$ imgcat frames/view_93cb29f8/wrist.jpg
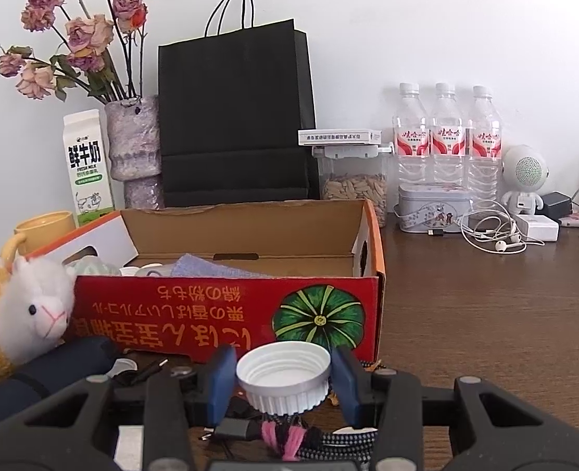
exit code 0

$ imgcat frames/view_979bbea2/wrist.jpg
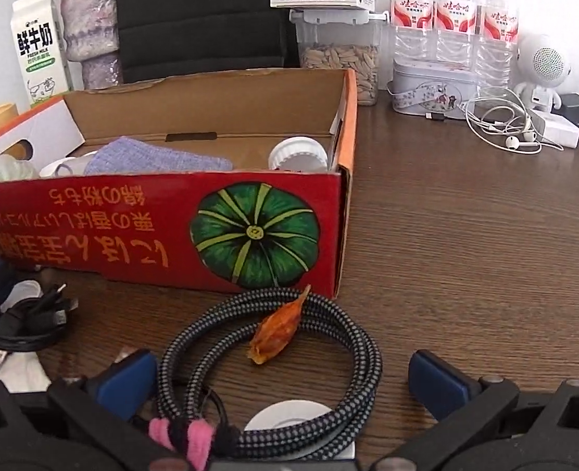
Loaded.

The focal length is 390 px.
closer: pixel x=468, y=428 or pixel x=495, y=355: pixel x=468, y=428
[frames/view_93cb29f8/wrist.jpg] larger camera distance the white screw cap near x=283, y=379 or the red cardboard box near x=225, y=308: the red cardboard box
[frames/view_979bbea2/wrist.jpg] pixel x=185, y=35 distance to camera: 47.6cm
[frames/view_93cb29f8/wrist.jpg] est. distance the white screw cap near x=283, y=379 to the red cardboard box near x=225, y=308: 13.4cm
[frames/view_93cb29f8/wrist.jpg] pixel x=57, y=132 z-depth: 80.8cm
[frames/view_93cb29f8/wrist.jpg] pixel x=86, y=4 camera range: 69.2cm
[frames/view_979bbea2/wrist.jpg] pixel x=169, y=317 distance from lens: 18.4cm
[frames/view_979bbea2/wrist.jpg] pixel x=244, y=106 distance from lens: 36.4cm
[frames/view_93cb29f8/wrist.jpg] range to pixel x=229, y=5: 63.2cm
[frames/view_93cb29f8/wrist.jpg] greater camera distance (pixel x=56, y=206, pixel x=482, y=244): pixel x=56, y=206
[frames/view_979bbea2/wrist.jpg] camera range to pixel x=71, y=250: 19.7cm
